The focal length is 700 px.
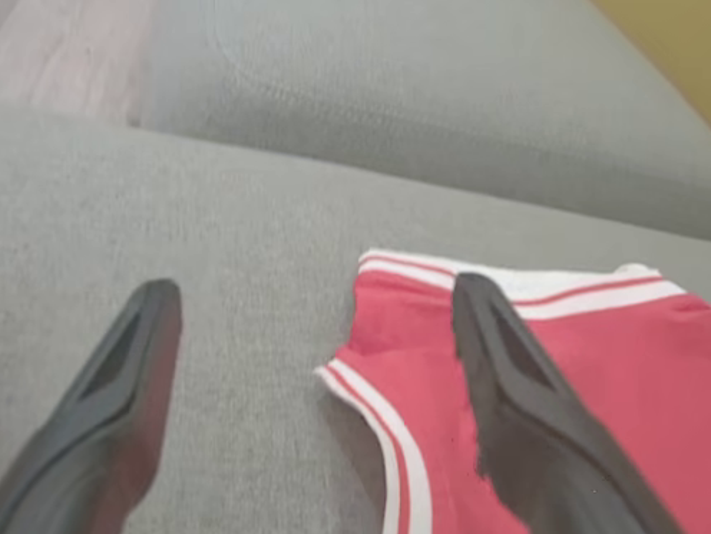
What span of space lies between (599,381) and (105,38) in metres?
1.14

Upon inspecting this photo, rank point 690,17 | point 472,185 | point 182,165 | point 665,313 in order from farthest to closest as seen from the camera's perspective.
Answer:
point 690,17 → point 472,185 → point 182,165 → point 665,313

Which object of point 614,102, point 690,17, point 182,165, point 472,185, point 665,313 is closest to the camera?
point 665,313

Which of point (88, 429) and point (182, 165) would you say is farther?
point (182, 165)

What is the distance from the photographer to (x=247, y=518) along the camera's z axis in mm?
215

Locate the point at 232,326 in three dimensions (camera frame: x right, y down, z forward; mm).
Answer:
(-48, 23, 273)

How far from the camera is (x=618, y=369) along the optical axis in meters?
0.30

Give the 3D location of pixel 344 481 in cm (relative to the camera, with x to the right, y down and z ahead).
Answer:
(-0.4, 7.1, 23.6)

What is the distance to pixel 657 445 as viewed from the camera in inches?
11.09

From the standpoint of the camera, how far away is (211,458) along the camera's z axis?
0.23 m

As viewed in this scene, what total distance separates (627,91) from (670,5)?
0.960ft

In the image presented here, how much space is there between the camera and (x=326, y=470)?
0.24 metres

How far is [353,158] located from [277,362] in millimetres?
313

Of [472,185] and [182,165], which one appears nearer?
[182,165]

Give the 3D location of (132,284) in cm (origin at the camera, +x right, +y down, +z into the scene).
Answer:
(-8.9, 0.7, 27.3)

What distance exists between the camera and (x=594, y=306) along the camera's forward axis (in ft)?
1.07

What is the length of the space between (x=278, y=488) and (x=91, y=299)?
0.10 m

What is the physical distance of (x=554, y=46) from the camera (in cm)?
70.5

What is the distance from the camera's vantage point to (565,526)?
72 millimetres

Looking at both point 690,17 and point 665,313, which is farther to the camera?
point 690,17

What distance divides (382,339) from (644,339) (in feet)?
0.41

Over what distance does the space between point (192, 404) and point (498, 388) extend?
6.88 inches

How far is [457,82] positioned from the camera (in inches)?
23.45
